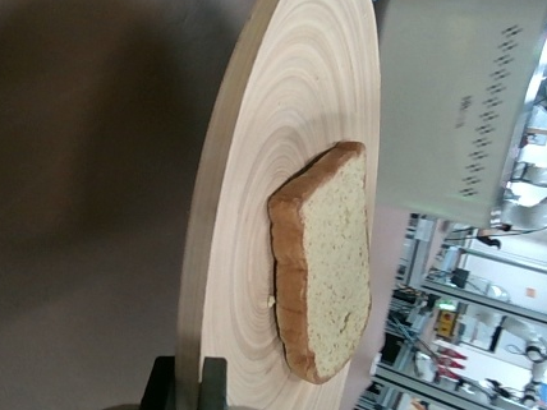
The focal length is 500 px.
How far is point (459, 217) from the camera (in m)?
0.505
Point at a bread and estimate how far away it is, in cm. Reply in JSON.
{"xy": [316, 212], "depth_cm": 25.0}
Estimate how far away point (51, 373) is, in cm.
24.2
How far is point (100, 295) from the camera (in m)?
0.260
